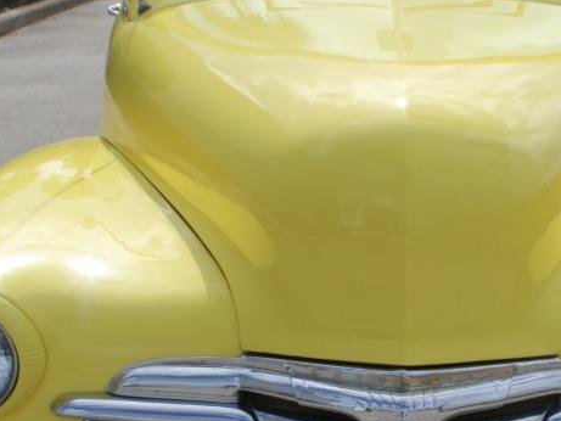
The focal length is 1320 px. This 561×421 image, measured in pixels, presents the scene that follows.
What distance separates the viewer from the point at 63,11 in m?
16.8

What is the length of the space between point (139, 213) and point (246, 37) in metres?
0.65

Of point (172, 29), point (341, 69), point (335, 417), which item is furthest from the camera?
point (172, 29)

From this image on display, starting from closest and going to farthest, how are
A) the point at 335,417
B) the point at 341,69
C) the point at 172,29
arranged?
1. the point at 335,417
2. the point at 341,69
3. the point at 172,29

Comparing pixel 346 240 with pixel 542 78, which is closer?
pixel 346 240

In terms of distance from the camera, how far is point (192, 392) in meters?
2.39

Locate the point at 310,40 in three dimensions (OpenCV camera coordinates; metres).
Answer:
(0.07, -0.40, 3.17)

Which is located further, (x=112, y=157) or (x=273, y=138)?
(x=112, y=157)

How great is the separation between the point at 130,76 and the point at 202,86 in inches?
17.8

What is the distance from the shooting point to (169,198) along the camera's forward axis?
2.94 m

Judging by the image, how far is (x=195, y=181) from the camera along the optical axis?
2.88 m

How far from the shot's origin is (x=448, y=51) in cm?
303

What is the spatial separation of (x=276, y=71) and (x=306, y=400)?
92 centimetres

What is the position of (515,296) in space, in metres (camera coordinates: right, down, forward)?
(0.44, 0.16, 2.45)

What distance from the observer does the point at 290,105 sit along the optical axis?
2812 mm

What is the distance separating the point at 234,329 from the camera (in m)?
2.49

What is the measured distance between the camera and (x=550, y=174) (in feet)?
8.76

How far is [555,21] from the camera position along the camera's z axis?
11.5ft

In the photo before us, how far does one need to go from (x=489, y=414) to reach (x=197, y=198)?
82cm

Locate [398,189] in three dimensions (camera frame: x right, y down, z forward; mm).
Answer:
(224, -41, 2512)

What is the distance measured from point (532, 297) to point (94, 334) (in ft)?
2.67

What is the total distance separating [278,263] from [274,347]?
0.57ft

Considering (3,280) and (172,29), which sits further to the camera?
(172,29)
